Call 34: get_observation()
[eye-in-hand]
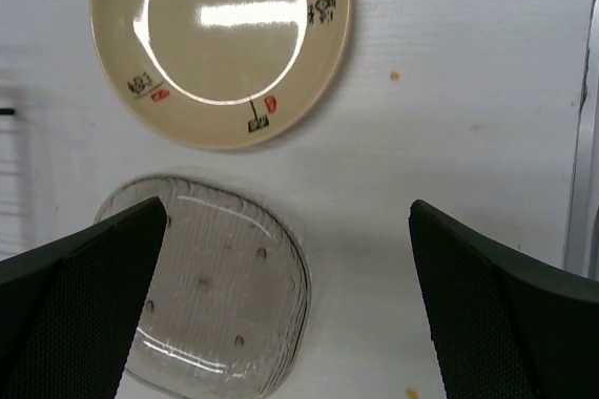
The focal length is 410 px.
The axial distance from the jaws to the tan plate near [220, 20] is 134 millimeters.
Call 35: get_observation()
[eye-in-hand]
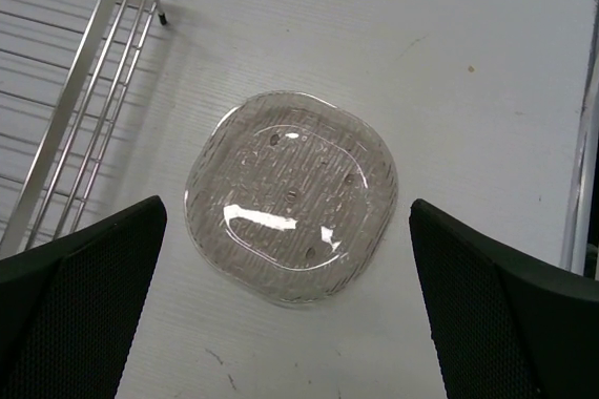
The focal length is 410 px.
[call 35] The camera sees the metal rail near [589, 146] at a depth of 328 millimeters.
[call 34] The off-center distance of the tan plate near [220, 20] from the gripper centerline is 44 millimeters to the left.
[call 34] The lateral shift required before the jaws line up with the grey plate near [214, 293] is 52 millimeters to the left.
